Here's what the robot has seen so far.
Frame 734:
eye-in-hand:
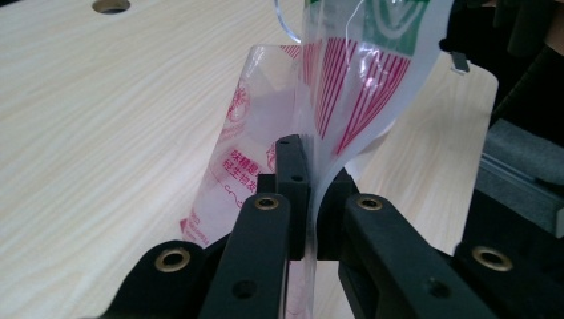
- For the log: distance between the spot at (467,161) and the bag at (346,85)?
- Around 30.4 centimetres.
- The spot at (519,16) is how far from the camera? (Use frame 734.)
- Around 24.5 centimetres.
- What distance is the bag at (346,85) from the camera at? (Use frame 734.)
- Around 8.1 centimetres.
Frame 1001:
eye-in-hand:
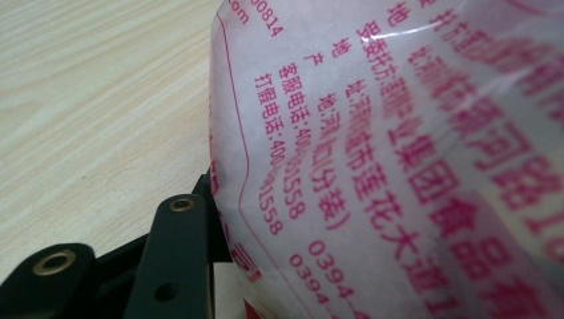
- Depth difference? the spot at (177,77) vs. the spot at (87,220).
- Around 3.6 centimetres.
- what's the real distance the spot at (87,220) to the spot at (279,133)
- Around 7.8 centimetres.
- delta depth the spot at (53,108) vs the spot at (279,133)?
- Around 4.3 centimetres.
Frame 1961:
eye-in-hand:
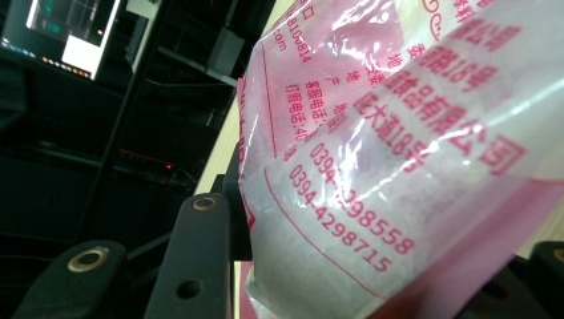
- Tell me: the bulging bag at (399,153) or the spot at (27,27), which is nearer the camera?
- The bulging bag at (399,153).
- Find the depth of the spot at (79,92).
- Around 147.8 centimetres.
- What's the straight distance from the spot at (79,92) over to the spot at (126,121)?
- Around 66.5 centimetres.
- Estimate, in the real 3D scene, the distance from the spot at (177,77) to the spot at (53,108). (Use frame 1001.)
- Around 5.6 centimetres.
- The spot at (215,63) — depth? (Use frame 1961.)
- Around 156.3 centimetres.
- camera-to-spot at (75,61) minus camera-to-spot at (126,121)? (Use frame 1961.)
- Around 30.5 centimetres.
